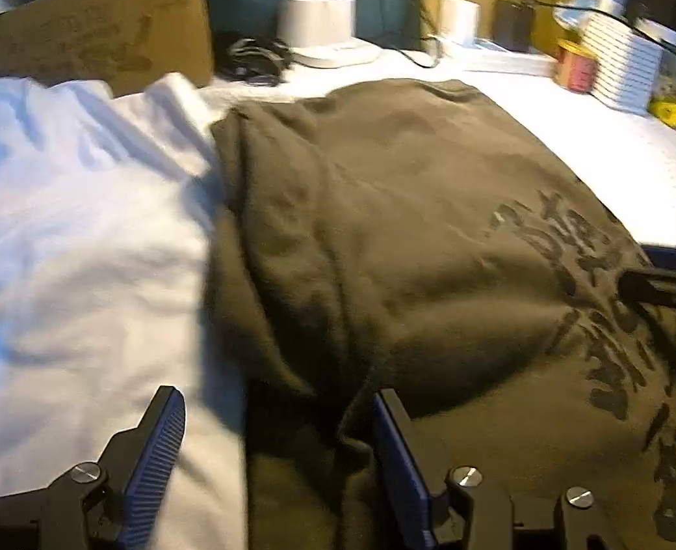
How do the point at (137, 112) and the dark olive shirt located at (409, 230) compare, which is closer to the camera? Answer: The dark olive shirt located at (409, 230)
What's the distance to the crumpled white cloth located at (19, 256) from the camera position? Answer: About 135 mm
Guess how far the cardboard box located at (84, 34) is from the lens. Answer: About 218 mm
